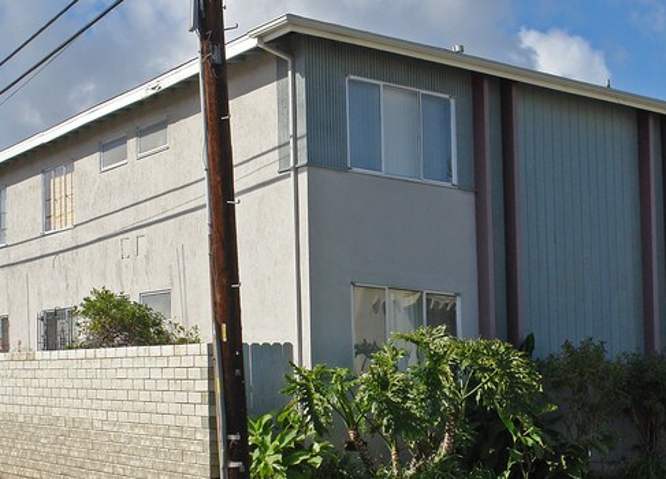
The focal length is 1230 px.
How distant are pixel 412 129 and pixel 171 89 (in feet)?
13.0

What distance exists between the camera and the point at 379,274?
17.6m

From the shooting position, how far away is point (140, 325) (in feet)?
63.4

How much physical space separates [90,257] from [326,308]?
6770mm

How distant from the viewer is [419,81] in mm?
18556

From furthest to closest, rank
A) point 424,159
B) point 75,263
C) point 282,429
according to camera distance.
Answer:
point 75,263 > point 424,159 > point 282,429

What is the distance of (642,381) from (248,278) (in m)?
6.52

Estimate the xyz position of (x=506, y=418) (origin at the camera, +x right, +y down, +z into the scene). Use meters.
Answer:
(2.29, 2.36, 16.13)

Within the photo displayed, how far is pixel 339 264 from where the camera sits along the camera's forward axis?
17169 millimetres

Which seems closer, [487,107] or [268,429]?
[268,429]

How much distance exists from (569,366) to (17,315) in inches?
471

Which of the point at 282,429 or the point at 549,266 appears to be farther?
the point at 549,266

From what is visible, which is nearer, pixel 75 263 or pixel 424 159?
pixel 424 159

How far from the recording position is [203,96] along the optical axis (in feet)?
46.1

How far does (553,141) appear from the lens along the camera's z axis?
20198 millimetres

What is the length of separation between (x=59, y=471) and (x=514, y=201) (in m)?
8.10

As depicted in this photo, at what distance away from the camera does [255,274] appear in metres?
17.8

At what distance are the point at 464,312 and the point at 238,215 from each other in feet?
12.3

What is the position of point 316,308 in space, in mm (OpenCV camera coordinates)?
(-225, 947, 16806)

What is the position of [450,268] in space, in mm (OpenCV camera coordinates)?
(1777, 445, 18538)

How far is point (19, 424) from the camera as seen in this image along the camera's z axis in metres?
19.1

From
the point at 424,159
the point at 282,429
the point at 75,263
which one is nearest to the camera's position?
the point at 282,429

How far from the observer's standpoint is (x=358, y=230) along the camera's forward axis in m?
17.5
